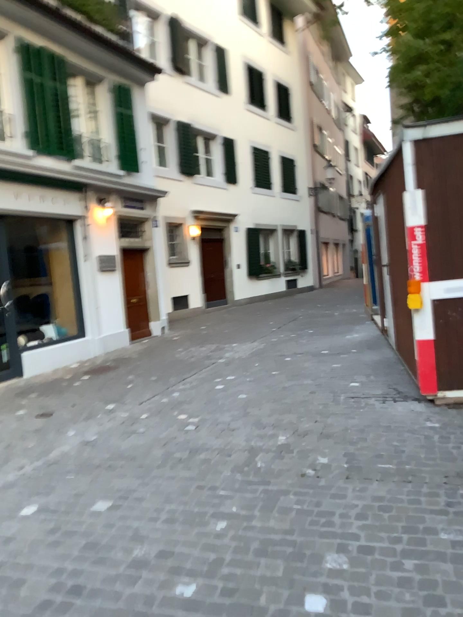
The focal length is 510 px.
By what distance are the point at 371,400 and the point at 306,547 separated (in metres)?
2.49

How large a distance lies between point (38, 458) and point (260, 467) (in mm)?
1899

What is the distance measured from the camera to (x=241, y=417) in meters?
4.71

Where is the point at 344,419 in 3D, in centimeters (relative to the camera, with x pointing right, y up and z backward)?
(96, -99, -431)

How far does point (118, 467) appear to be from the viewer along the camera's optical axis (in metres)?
3.78

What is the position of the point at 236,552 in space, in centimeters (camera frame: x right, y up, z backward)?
(3, -123, -251)

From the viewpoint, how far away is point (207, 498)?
312cm

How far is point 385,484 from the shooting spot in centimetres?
305

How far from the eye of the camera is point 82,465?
3906 millimetres

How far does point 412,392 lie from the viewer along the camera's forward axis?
15.9 ft

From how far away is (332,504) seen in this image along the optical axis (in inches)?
113

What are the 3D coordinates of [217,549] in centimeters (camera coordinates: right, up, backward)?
(-7, -124, -255)

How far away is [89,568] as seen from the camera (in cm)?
251

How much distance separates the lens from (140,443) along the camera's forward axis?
167 inches

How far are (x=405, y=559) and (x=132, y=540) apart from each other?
1.38m
